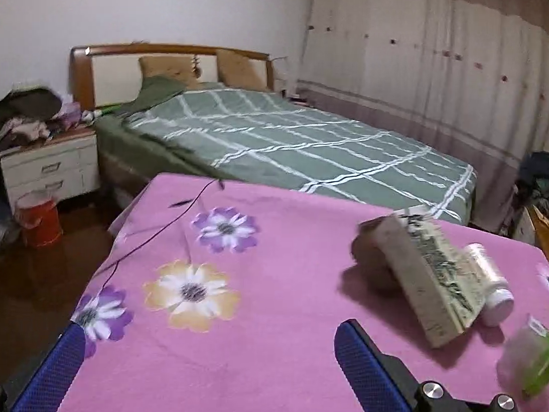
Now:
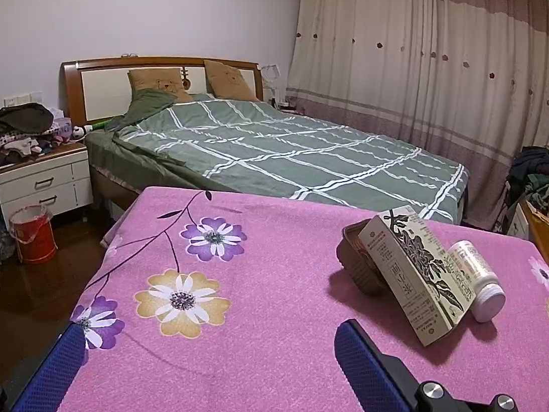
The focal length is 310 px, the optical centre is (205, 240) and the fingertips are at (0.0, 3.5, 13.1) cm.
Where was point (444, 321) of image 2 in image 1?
[455, 323]
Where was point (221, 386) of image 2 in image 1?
[230, 383]
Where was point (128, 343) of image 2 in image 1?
[136, 335]
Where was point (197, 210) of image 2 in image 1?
[209, 200]
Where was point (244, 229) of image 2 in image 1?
[257, 220]
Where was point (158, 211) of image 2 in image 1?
[169, 199]
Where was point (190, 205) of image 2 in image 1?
[202, 194]
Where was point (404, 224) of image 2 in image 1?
[419, 223]
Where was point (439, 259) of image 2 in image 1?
[452, 261]
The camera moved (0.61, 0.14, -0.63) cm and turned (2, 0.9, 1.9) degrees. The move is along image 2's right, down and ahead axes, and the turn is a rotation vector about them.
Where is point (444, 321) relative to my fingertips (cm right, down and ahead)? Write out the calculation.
Same point in image 1: (455, 323)
Lens distortion: too large to triangulate
Estimated depth ≈ 17.7 cm
Right of the camera ≈ 18.1 cm
Down from the camera ≈ 6.1 cm
Offset = (right, down, depth) − fingertips = (18.1, 6.1, 17.7) − (0.0, 3.5, 13.1) = (18.1, 2.6, 4.6) cm
Between the fingers? no
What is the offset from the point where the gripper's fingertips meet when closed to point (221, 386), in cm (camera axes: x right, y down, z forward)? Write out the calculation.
Same point in image 1: (230, 383)
Lens distortion: too large to triangulate
Estimated depth ≈ 17.5 cm
Right of the camera ≈ 0.9 cm
Down from the camera ≈ 9.0 cm
Offset = (right, down, depth) − fingertips = (0.9, 9.0, 17.5) − (0.0, 3.5, 13.1) = (0.9, 5.5, 4.4) cm
Between the fingers? no
